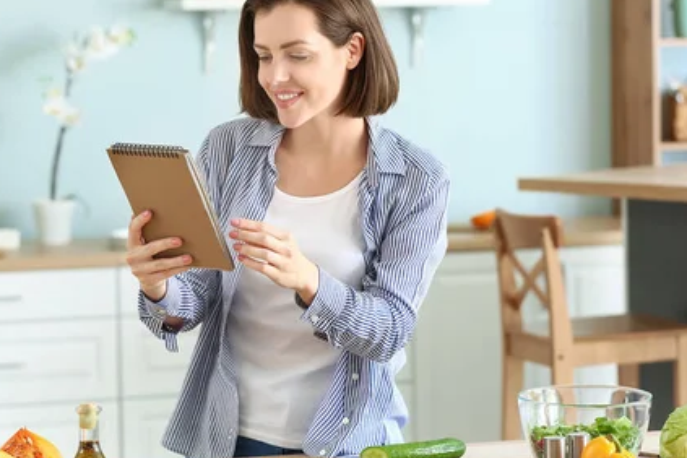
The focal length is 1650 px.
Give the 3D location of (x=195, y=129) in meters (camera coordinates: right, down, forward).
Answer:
(-0.47, -0.32, 5.24)

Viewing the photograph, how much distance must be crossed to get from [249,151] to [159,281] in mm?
332

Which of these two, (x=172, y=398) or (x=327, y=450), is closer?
(x=327, y=450)

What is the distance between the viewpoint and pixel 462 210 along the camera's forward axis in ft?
18.2

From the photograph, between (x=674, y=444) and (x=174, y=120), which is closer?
(x=674, y=444)

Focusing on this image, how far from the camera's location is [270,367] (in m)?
2.49

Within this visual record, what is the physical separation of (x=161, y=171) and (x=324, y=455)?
20.7 inches

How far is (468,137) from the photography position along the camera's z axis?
552 centimetres

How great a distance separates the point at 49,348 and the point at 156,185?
2502 mm

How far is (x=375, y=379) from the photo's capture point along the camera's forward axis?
8.13 feet

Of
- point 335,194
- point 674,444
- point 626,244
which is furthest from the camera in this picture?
point 626,244

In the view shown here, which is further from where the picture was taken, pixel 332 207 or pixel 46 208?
pixel 46 208

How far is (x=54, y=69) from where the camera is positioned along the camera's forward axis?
509 centimetres

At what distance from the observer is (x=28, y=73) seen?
5.07 m

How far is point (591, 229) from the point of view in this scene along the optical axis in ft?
17.0

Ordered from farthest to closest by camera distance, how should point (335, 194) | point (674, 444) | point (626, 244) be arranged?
point (626, 244), point (335, 194), point (674, 444)

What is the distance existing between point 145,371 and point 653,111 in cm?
189

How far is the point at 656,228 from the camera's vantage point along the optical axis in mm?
4603

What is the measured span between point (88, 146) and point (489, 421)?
4.96ft

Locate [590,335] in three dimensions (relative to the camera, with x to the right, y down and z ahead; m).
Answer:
(0.64, 0.27, 4.27)

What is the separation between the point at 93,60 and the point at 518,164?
58.2 inches

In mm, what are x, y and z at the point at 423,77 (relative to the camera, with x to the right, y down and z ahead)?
(263, -503, 5457)

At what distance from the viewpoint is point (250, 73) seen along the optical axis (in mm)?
2555
